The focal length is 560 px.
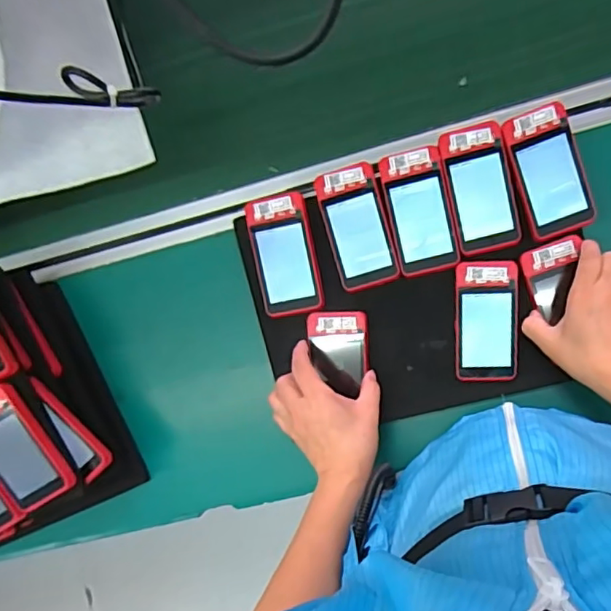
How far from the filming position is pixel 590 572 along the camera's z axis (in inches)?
7.78

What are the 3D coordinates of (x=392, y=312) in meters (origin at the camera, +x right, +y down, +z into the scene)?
(0.095, 0.011, 0.591)

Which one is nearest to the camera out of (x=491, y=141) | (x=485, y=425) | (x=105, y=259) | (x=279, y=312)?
(x=485, y=425)

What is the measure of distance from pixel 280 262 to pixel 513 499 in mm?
360

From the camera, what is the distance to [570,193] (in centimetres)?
53.9

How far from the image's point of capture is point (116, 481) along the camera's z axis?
0.631 metres

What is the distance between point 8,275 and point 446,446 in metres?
0.507

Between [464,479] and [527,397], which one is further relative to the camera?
[527,397]

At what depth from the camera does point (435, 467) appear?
416 mm

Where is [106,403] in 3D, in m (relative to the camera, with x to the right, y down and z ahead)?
(-0.224, 0.119, 0.679)

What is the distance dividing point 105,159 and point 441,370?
14.45 inches

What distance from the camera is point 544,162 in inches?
21.45

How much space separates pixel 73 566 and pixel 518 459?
58.79 inches

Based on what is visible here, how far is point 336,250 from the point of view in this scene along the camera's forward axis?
599mm

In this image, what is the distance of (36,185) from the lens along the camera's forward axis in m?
0.561

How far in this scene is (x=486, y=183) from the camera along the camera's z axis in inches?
22.08

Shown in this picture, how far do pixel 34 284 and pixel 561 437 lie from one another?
58.7cm

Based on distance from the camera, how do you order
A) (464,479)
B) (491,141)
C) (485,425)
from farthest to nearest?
(491,141), (485,425), (464,479)

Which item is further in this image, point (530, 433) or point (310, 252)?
point (310, 252)

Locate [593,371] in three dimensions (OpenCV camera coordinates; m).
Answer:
(0.257, 0.058, 0.463)

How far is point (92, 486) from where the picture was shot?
1.984 feet

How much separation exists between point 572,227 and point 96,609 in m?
1.568

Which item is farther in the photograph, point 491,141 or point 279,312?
point 279,312
